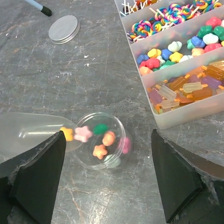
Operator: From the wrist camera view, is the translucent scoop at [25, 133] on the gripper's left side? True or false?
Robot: True
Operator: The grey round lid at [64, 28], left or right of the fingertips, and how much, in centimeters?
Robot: Left 11.2 cm
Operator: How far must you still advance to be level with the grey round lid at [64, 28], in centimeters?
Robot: About 39.1 cm
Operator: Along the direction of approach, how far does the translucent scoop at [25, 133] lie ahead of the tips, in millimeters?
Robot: About 60 mm
